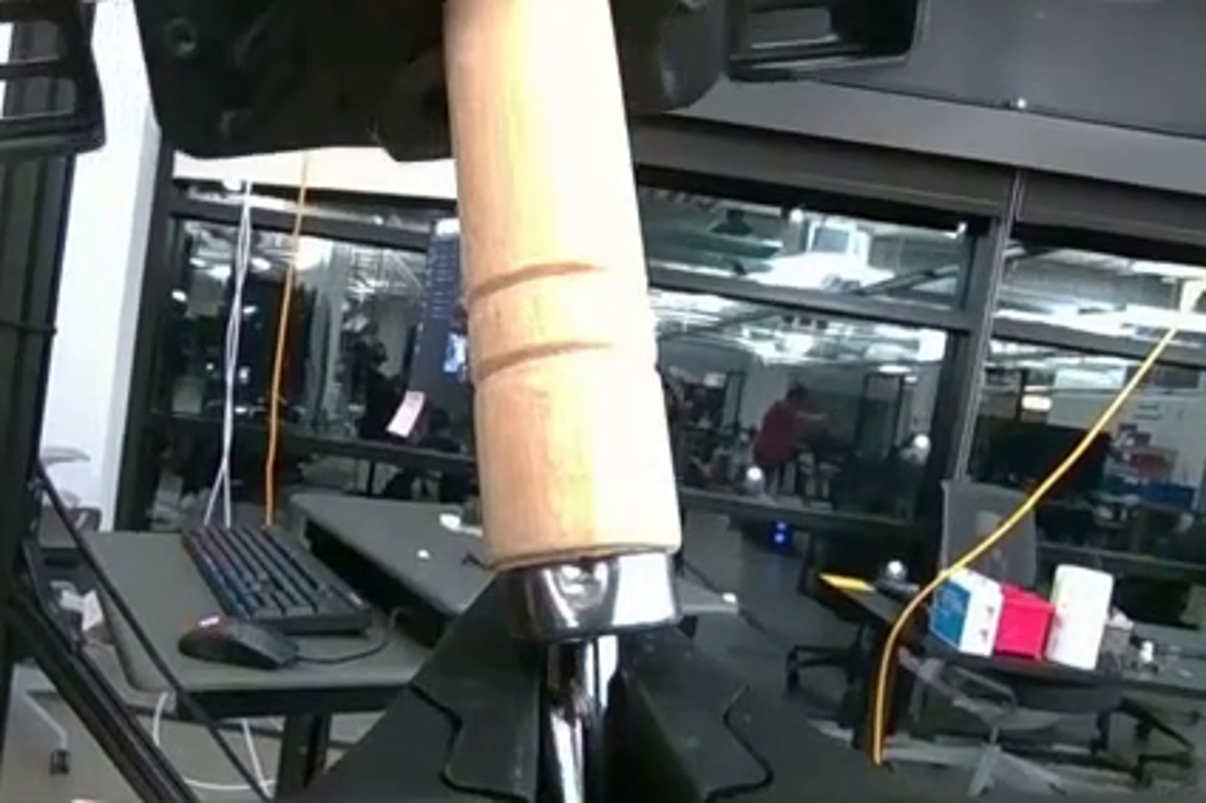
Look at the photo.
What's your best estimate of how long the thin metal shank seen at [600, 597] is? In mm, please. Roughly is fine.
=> About 14mm
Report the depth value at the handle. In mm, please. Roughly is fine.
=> About 78mm
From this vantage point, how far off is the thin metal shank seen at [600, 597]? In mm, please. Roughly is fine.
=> About 77mm
